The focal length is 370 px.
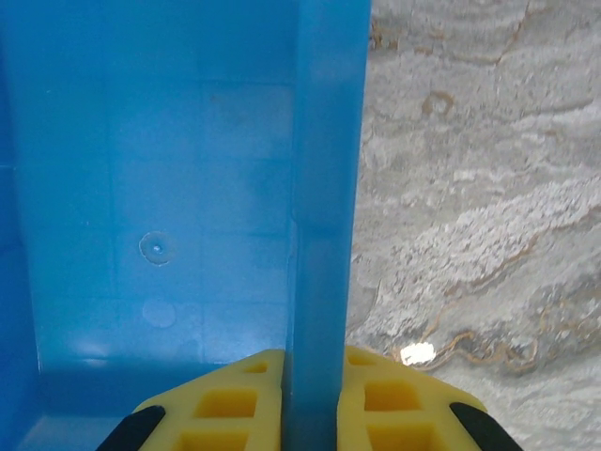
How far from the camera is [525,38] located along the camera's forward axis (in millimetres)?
165

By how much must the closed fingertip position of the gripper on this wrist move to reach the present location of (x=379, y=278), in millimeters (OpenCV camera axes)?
(38, -9, 92)

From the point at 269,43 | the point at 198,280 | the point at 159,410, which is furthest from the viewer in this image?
the point at 198,280

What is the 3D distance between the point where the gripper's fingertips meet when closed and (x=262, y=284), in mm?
84

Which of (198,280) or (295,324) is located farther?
(198,280)

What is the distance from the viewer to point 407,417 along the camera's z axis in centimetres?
5.9

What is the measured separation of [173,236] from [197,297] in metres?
0.031

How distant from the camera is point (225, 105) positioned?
0.159 meters

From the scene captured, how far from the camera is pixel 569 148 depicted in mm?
175

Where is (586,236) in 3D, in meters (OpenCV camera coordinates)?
(0.144, 0.005, 0.183)

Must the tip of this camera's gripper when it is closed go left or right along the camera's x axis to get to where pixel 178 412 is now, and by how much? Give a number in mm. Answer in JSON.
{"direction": "left", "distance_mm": 22}

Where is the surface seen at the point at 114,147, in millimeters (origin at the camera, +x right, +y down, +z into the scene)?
(-84, -35, 162)

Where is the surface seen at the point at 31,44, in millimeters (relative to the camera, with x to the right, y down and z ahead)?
(-115, -77, 154)

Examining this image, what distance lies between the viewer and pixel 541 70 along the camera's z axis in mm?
167

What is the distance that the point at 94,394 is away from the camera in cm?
18.5

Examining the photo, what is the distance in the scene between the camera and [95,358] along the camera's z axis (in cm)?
18.2

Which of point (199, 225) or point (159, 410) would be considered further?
point (199, 225)

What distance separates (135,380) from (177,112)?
0.133 meters

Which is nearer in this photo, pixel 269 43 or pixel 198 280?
pixel 269 43

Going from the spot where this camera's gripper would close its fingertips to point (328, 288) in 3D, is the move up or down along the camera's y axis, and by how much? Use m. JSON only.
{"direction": "up", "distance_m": 0.025}

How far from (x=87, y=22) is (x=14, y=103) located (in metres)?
0.048

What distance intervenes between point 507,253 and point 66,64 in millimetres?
223

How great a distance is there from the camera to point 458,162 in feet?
0.574

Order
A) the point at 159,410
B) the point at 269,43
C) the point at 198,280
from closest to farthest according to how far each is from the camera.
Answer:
the point at 159,410, the point at 269,43, the point at 198,280

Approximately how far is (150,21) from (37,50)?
51 mm

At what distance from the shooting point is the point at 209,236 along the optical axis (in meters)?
0.170

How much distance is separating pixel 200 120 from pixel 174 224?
0.048m
